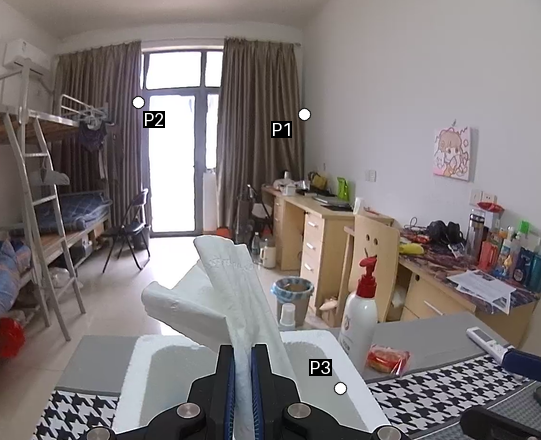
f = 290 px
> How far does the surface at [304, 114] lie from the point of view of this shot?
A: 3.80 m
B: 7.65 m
A: 3.80 m
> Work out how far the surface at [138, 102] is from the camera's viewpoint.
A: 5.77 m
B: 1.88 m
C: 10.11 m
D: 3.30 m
D: 3.30 m
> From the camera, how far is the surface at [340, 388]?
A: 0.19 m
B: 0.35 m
A: 0.19 m
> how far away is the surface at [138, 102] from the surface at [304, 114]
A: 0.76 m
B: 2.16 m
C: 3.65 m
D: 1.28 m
B: 2.16 m
